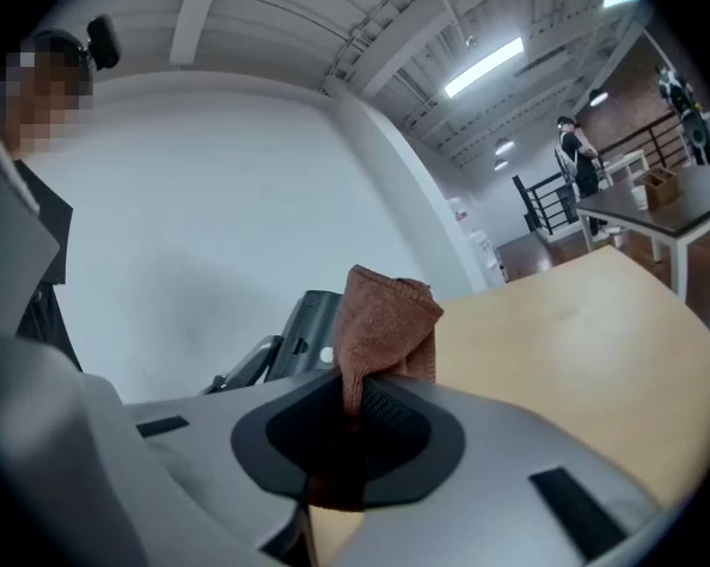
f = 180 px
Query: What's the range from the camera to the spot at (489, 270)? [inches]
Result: Roughly 67.9 in
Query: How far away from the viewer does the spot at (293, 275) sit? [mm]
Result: Roughly 686 mm
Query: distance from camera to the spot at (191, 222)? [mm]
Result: Roughly 485 mm
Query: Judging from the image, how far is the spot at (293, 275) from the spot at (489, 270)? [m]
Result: Roughly 2.023 m
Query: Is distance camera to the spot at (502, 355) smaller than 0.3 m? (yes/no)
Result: No
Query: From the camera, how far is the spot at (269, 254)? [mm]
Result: Roughly 649 mm
